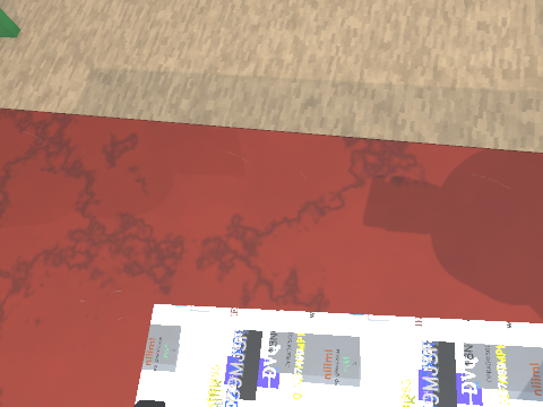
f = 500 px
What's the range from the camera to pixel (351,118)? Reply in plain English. Depth: 1241 millimetres.
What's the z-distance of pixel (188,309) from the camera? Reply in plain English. About 364 millimetres from the camera.
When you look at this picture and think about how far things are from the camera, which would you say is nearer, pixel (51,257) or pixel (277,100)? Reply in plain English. Pixel (51,257).
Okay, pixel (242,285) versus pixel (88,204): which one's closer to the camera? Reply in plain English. The closer one is pixel (242,285).
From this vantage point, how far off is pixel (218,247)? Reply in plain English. About 378 millimetres.
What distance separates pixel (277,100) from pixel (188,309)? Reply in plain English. approx 1012 millimetres
